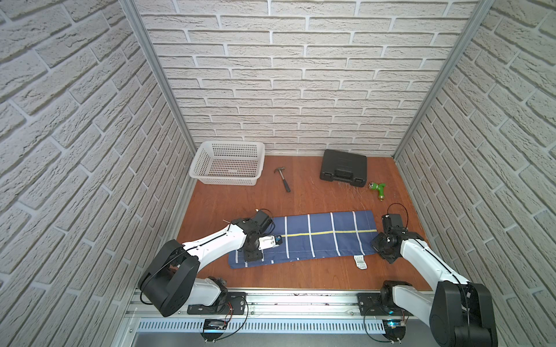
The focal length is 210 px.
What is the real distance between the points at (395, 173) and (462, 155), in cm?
37.3
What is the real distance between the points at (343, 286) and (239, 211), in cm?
54.5
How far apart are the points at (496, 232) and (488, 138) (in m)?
0.305
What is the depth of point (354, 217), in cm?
96.2
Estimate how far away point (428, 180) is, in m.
0.994
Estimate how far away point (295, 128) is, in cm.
113.1
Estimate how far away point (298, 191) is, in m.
1.077
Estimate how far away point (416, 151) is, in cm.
109.4
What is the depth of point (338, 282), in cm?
81.0
